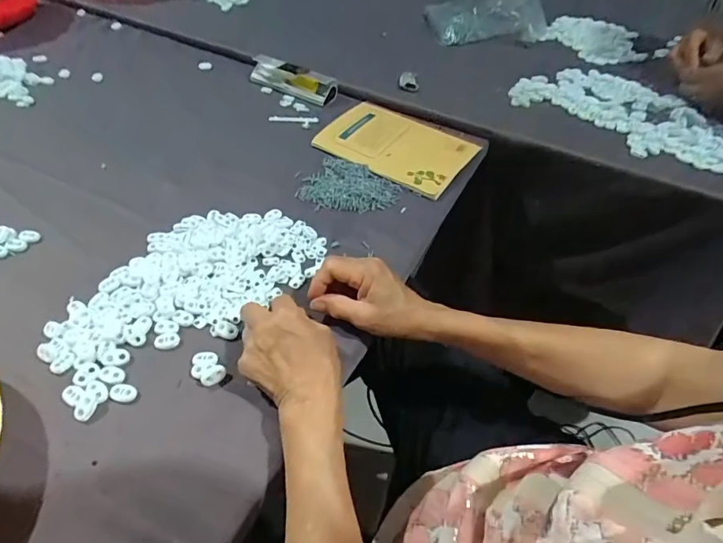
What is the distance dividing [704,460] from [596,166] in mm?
515

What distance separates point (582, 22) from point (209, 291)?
3.550 ft

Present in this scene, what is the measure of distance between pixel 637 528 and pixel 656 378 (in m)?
0.21

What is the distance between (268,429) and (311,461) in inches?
2.56

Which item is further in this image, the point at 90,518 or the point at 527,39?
the point at 527,39

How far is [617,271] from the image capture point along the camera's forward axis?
75.2 cm

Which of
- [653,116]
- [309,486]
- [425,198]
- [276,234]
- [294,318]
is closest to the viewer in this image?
[309,486]

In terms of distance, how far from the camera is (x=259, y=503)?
13.27 inches

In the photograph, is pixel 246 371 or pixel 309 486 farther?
pixel 246 371

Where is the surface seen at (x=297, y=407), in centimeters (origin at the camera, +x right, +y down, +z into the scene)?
(-5.0, 10.5, 34.5)

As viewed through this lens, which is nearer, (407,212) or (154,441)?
(154,441)

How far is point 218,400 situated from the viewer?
1.282ft

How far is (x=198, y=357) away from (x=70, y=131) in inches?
19.66

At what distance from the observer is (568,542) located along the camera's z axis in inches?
8.45

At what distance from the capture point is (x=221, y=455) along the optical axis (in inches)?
14.21

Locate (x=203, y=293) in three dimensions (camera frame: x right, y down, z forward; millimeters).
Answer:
(-161, 22, 458)

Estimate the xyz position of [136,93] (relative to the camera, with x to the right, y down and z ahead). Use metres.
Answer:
(-0.379, -0.298, 0.761)

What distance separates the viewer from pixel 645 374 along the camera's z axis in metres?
0.38

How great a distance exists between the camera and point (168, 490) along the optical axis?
13.54 inches

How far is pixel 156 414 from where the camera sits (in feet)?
1.25

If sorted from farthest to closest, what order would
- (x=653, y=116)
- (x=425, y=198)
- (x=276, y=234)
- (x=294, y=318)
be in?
(x=653, y=116) > (x=425, y=198) > (x=276, y=234) > (x=294, y=318)

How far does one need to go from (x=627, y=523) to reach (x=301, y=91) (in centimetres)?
73.8

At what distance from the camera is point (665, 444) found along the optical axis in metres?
0.25
